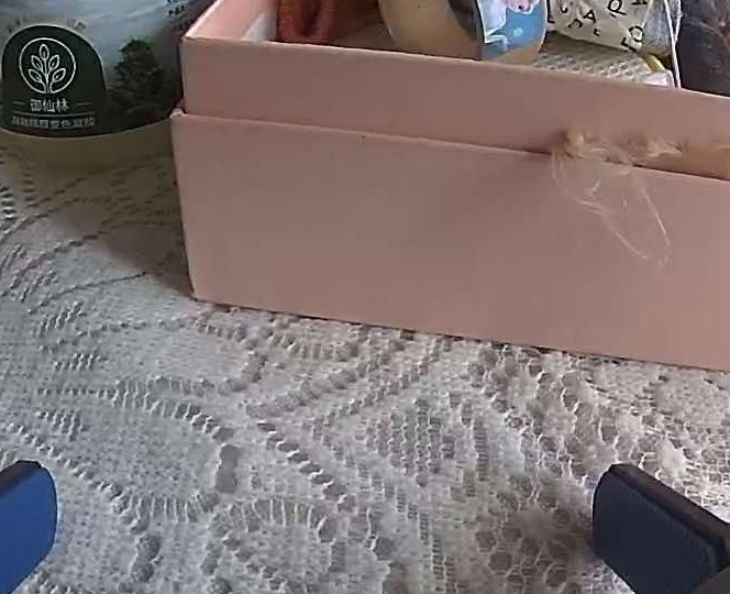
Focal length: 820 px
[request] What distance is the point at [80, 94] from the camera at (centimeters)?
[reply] I'd estimate 22.3 cm.
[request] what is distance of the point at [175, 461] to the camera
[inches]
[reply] 6.3 in or so.
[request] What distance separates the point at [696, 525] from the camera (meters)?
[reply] About 0.100 m from the camera.
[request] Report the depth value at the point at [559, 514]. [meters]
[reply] 0.154 m, roughly.
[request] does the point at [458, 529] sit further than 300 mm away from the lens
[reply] No.
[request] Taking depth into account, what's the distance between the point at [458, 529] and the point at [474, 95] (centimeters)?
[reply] That's roughly 8.3 cm.
